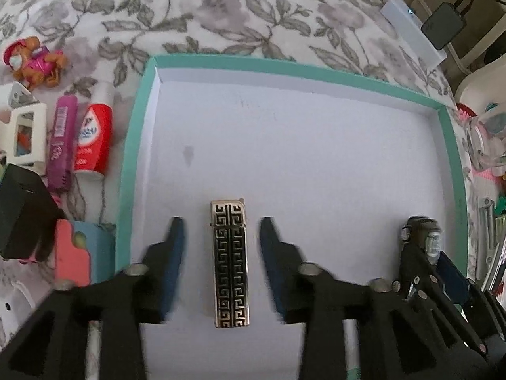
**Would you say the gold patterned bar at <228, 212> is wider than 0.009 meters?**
Yes.

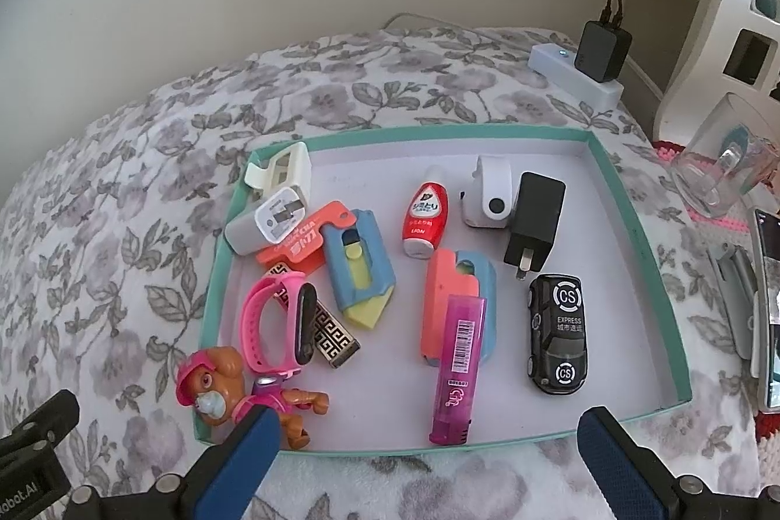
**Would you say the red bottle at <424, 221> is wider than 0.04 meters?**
No.

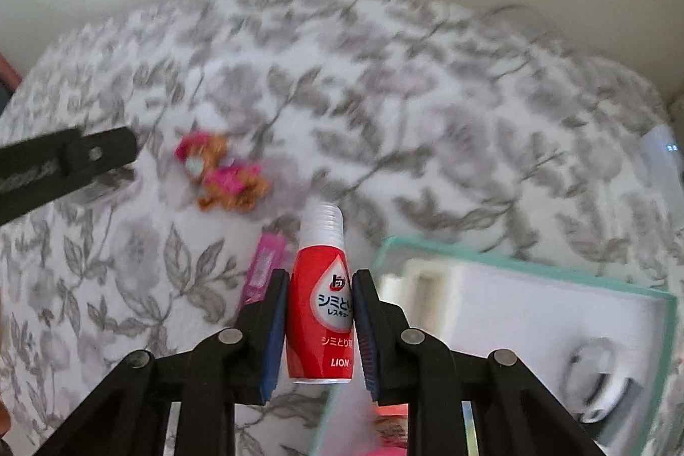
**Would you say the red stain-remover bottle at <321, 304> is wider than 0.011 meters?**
Yes.

